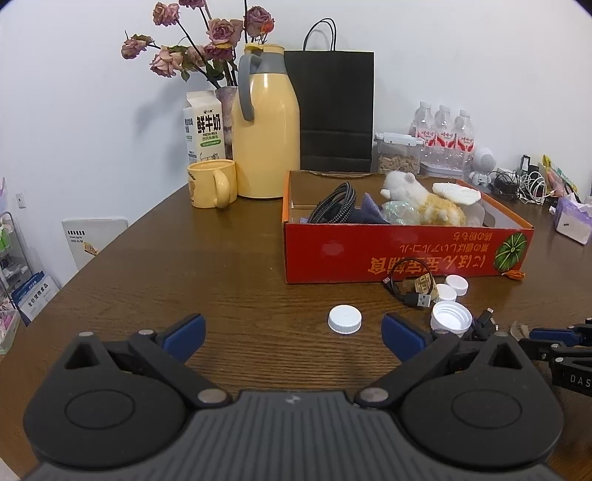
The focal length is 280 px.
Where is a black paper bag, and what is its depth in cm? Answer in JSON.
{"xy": [333, 82], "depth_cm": 55.0}
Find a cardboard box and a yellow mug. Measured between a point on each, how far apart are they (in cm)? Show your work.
Cardboard box: at (319, 252), depth ≈ 27.2 cm
Yellow mug: at (212, 179), depth ≈ 47.1 cm
Gap across the image ≈ 21.2 cm
Depth gap = 47.1 − 27.2 = 19.9 cm
Distance = √(gap across the image² + depth gap²) = √(21.2² + 19.9²) = 29.1 cm
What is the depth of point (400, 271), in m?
0.28
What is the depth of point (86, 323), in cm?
22.7
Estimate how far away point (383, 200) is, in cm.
47.9
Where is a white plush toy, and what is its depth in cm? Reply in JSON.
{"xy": [436, 211], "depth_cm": 32.1}
